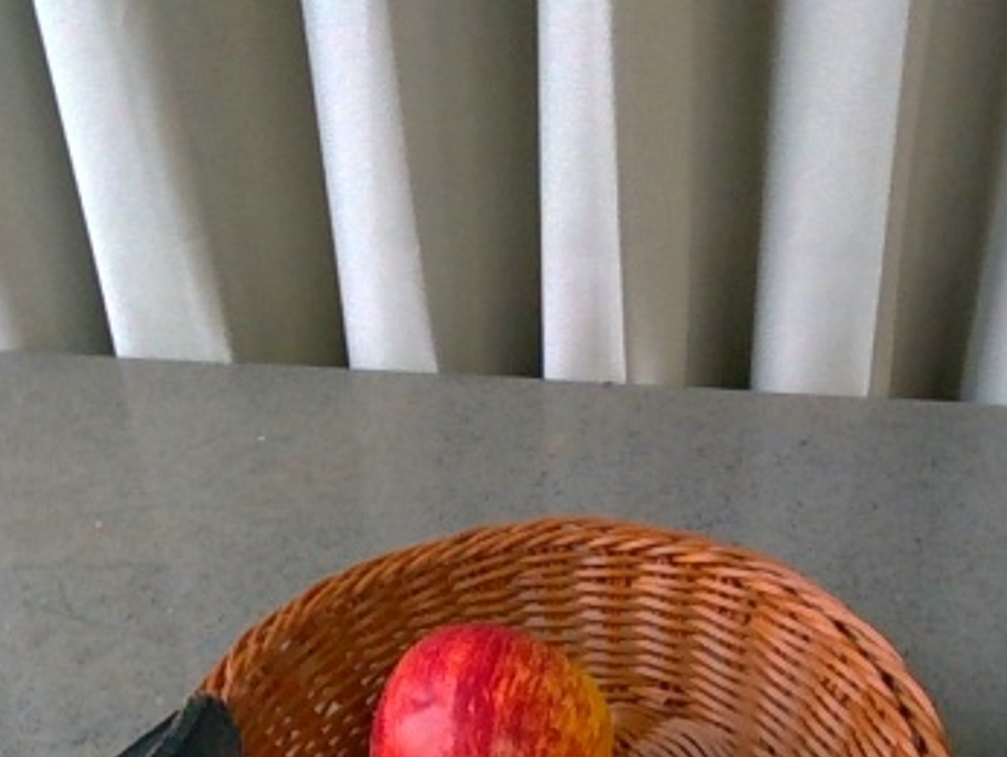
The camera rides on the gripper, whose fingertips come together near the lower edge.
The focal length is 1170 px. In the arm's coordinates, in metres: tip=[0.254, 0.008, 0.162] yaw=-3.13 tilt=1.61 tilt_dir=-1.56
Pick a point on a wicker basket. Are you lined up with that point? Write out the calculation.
Wicker basket: pixel (595, 551)
Going straight down, the gripper lands: below the image
Gap right in the image: about -0.004 m
Gap up in the image: about 0.297 m
Image right, in the arm's axes = (cos(yaw), sin(yaw)) = (cos(-3.13), sin(-3.13)) = (-1.000, -0.012)
Image up, in the arm's axes = (-sin(yaw), cos(yaw)) = (0.012, -1.000)
Move = gap right * image right + gap up * image up = -0.004 * (-1.000, -0.012) + 0.297 * (0.012, -1.000) = (0.008, -0.297) m
Goal = tip + move = (0.254, 0.008) + (0.008, -0.297) = (0.262, -0.289) m
Distance to move = sqrt(0.008^2 + (-0.297)^2) = 0.297 m
Lined up (within 0.02 m)? 0.297 >= 0.02, so no
